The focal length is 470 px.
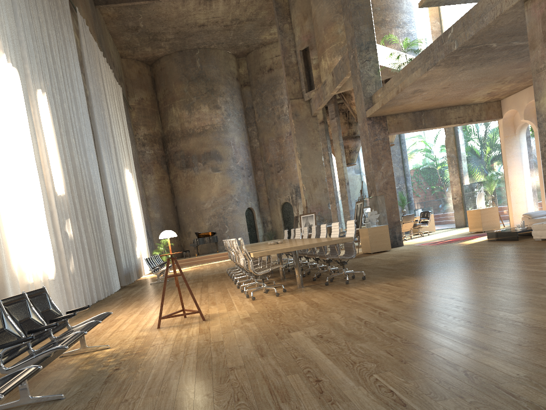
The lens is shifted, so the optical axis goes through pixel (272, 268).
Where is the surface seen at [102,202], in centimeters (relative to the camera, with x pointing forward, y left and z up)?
(1323, 481, 186)

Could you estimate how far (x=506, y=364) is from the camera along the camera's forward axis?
2.92m

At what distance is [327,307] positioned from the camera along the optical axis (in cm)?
584

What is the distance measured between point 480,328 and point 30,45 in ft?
31.0

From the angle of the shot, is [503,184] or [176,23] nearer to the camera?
[176,23]

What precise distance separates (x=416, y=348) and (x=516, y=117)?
1334cm

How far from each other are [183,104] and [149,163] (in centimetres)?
376

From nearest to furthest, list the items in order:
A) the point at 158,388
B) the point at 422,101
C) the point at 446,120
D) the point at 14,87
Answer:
the point at 158,388 < the point at 14,87 < the point at 422,101 < the point at 446,120

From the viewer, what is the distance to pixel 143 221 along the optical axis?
2139cm

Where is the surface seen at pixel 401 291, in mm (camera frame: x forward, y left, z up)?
(6193, -1702, -301)

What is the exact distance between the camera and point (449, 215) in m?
35.5

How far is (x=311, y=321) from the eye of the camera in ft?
17.0

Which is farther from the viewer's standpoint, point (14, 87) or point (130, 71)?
point (130, 71)

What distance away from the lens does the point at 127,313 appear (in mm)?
8457

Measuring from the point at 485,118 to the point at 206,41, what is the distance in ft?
54.5

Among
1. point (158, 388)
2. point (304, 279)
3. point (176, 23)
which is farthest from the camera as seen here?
point (176, 23)

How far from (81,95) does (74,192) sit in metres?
4.10

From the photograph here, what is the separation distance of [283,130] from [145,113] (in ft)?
25.6

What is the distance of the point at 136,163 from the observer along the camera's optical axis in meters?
24.5

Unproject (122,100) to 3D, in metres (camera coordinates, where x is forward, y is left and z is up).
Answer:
(21.61, 6.95, 7.75)

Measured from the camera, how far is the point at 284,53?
20118 mm

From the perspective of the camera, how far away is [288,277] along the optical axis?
10.1 meters

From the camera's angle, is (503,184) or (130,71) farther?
(503,184)
